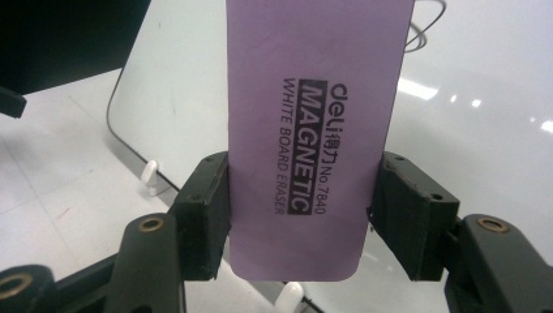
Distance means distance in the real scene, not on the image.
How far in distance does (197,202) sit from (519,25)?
0.165 meters

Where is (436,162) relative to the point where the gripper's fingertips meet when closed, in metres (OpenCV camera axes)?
(0.073, -0.006, 0.031)

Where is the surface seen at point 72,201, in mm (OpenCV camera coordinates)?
(-193, 42, 267)

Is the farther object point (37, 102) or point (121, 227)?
point (37, 102)

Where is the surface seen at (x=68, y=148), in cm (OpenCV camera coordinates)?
(-24.4, -1.1, 33.1)

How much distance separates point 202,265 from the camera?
0.238 feet

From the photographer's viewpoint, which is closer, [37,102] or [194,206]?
[194,206]

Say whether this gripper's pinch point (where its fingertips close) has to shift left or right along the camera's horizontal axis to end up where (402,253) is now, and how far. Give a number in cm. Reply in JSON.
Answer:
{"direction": "right", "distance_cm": 2.7}

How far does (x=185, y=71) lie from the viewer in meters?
0.257

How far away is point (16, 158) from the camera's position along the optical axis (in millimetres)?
315

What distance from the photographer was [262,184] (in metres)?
0.095

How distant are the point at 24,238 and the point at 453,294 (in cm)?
30.6

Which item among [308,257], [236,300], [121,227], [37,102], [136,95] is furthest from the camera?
[37,102]

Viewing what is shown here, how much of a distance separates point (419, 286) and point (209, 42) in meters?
0.234

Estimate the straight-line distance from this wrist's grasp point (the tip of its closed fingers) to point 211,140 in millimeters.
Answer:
131

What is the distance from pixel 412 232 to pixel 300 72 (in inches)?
2.15

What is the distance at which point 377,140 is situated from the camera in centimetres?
9.1

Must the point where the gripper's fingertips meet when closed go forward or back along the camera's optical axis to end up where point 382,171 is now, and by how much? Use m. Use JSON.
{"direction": "back", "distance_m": 0.022}

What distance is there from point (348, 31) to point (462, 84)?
96 millimetres

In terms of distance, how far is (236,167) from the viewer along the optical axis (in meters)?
0.094

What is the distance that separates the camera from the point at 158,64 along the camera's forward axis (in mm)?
280

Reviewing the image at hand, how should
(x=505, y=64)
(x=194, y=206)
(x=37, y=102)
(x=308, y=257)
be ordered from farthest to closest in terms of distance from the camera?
(x=37, y=102) → (x=505, y=64) → (x=308, y=257) → (x=194, y=206)

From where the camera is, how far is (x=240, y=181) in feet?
0.312

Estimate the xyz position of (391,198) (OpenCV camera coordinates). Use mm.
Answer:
(35, 13, 85)

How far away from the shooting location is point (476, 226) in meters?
0.064

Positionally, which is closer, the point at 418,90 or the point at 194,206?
the point at 194,206

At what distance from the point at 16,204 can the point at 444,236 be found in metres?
0.347
